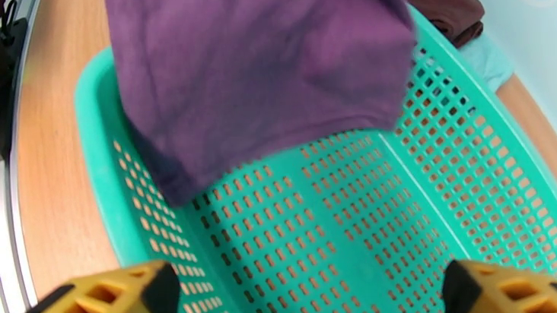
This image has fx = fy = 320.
gripper aim correction toward the brown cloth at 453,10: Right by 18.1 centimetres, up by 4.9 centimetres.
the brown cloth at 453,10 along-axis offset from the gripper tips: 33.7 centimetres.
